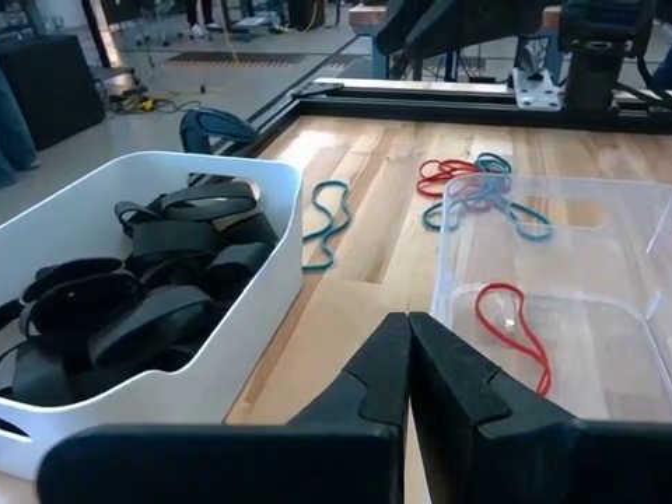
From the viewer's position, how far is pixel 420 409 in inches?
3.38

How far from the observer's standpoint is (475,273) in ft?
1.039

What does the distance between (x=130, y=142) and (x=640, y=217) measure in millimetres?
3173

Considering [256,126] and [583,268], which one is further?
[256,126]

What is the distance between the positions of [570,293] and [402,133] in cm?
31.5

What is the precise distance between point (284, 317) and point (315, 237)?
0.094 m

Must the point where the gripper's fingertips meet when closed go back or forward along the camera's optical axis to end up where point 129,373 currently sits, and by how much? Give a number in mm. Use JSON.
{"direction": "forward", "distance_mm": 100}

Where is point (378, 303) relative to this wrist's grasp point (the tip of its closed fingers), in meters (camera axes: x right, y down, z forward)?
(0.010, 0.014, 0.192)

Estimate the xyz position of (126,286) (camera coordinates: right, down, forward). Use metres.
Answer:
(-0.105, 0.017, 0.237)

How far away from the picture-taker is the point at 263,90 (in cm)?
350.0

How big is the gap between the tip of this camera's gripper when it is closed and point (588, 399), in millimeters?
171

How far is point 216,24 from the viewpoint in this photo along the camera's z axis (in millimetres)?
5042

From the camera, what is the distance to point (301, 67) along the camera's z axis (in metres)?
3.985

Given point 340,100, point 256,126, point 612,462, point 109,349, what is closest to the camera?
point 612,462

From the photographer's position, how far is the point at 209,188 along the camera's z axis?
310 millimetres

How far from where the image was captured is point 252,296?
0.776 ft

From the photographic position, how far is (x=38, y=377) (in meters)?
0.200

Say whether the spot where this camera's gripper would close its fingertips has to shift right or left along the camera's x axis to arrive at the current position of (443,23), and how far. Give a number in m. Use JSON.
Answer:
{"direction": "right", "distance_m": 0.034}

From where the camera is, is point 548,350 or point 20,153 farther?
point 20,153

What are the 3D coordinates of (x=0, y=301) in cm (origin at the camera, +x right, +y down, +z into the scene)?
(-17.6, 2.6, 25.0)

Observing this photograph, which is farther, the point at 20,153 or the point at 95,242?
the point at 20,153

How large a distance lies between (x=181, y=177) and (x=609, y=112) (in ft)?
1.556

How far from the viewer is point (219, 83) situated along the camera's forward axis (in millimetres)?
3711

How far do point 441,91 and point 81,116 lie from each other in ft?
10.730

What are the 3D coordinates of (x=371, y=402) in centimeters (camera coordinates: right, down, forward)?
(0.5, 2.1, 6.3)

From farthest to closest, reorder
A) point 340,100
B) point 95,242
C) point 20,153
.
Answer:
point 20,153 → point 340,100 → point 95,242

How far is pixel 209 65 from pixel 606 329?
454.9 cm
